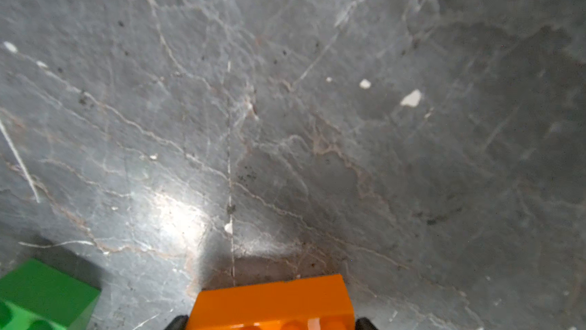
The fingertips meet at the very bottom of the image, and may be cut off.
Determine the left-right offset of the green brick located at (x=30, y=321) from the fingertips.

0.096 meters left

